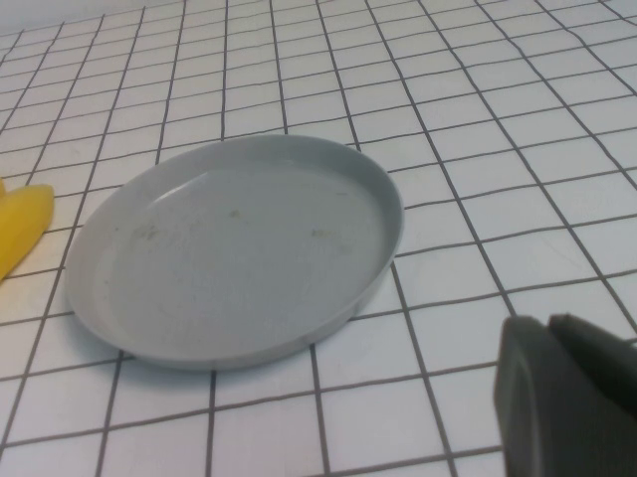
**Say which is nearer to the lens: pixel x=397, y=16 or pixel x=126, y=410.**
pixel x=126, y=410

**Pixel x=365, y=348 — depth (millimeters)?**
288

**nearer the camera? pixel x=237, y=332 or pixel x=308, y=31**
pixel x=237, y=332

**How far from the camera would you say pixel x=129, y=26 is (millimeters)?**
678

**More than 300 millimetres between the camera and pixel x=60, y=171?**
yes

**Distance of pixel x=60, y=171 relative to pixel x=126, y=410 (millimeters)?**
243

